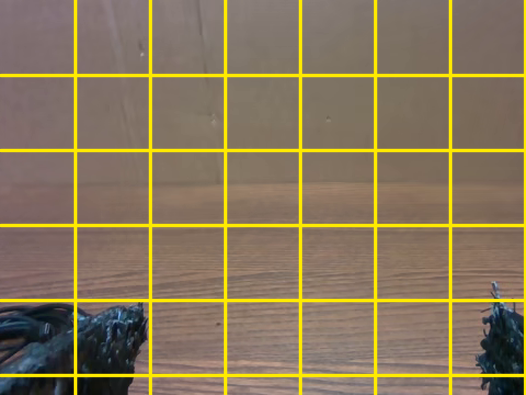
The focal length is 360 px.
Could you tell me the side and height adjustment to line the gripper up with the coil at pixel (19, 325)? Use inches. Move 10.4 inches to the left and 6.4 inches down to align with the coil at pixel (19, 325).
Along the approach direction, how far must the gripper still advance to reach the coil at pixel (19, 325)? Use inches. The coil at pixel (19, 325): 6.4 inches.
